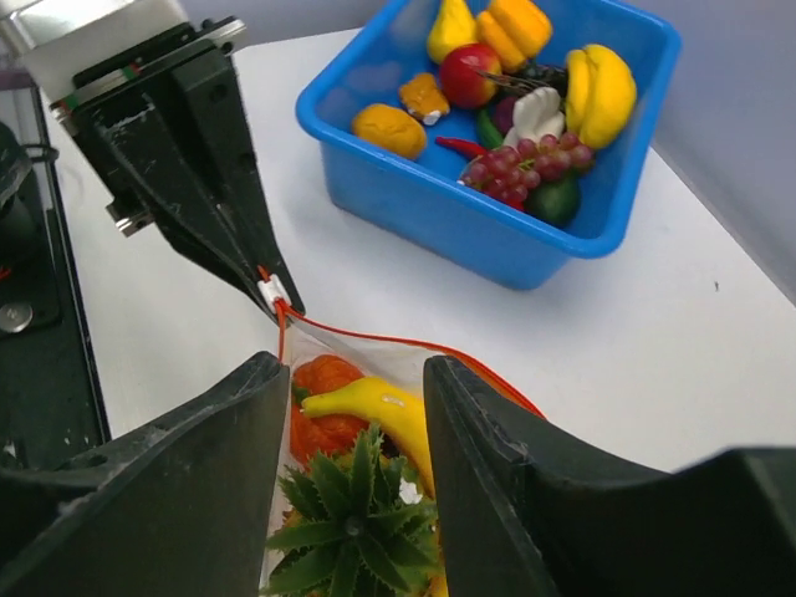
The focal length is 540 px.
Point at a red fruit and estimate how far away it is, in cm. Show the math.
Location: (467, 90)
Endpoints: (470, 45), (470, 108)
Span in pixels = 108 - 45 = 63 px
Physical span ≈ 7.2 cm
Depth = focal length × physical span / span in pixels = 540 × 7.2 / 63 = 61.7 cm
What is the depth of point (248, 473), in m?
0.110
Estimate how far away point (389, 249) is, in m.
0.564
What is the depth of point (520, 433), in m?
0.088
